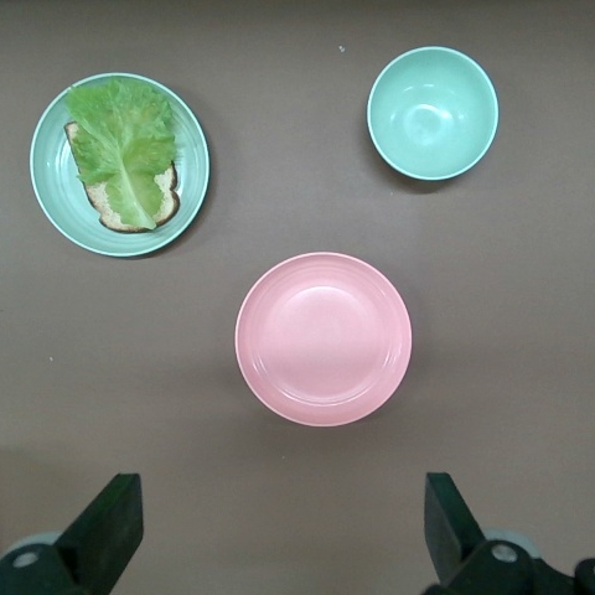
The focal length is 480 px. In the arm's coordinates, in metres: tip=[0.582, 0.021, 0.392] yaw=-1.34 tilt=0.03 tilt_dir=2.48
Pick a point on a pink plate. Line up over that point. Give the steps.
Pink plate: pixel (324, 322)
Spot straight below the gripper: (313, 320)
Offset right in the image ≈ 0.012 m
Offset up in the image ≈ -0.003 m
Image right, in the arm's axes = (cos(yaw), sin(yaw)) = (cos(-1.34), sin(-1.34)) = (0.229, -0.973)
Image up, in the arm's axes = (-sin(yaw), cos(yaw)) = (0.973, 0.229)
Move = offset right · image right + offset up · image up = 0.012 · (0.229, -0.973) + (-0.003) · (0.973, 0.229) = (0.000, -0.012) m
Goal = tip + move = (0.582, 0.021) + (0.000, -0.012) = (0.582, 0.009) m
Distance to move = √(0.000² + (-0.012)²) = 0.012 m
Lined up before the move (within 0.02 m)? 0.012 < 0.02, so yes
